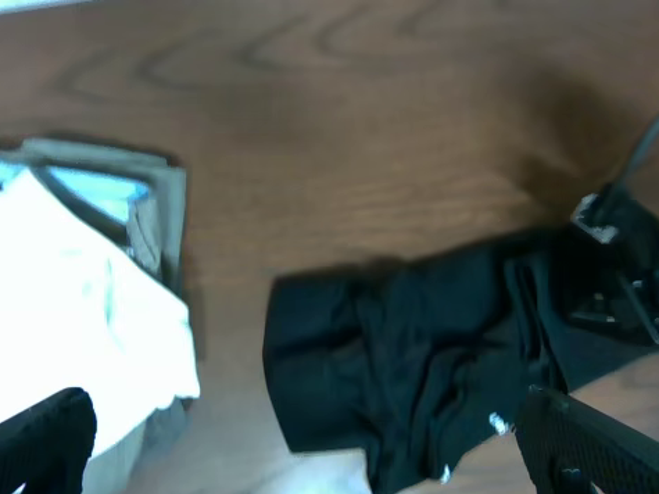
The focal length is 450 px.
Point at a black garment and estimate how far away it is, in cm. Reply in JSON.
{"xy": [409, 353], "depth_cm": 43.8}
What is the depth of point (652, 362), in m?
0.496
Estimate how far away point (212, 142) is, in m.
0.485
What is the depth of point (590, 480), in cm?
7.4
